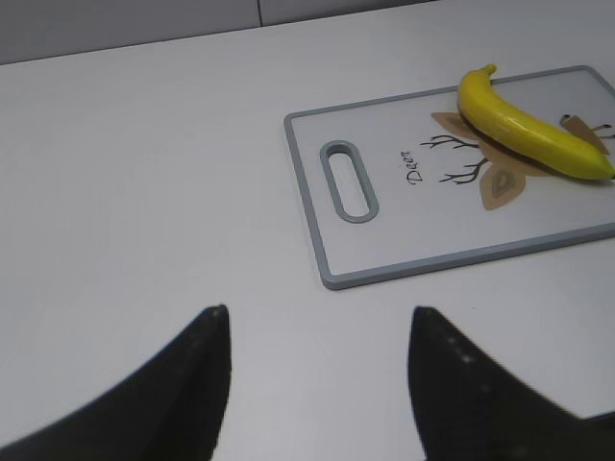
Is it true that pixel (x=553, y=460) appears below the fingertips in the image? Yes
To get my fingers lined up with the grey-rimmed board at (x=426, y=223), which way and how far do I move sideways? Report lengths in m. 0.098 m right
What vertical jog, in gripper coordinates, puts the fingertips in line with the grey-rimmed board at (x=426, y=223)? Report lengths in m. 0.079 m down
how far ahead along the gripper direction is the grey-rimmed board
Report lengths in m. About 0.288 m
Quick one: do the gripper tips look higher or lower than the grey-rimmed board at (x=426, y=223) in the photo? Lower
